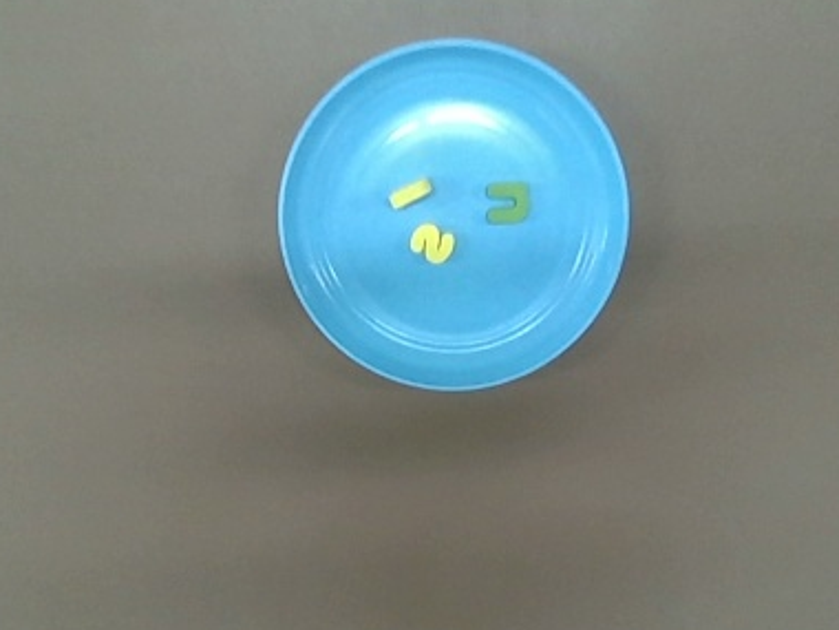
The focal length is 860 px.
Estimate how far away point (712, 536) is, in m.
0.561
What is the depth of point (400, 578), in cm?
57.7
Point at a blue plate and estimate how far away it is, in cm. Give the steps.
Position in the image: (455, 202)
Edge pixels: (453, 40), (453, 390)
Size in the image = 390 − 40 = 350 px
True size ≈ 19.6 cm
Distance from the camera = focal length × true size / size in the image = 860 × 19.6 / 350 = 48.2 cm
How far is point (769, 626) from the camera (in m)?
0.581
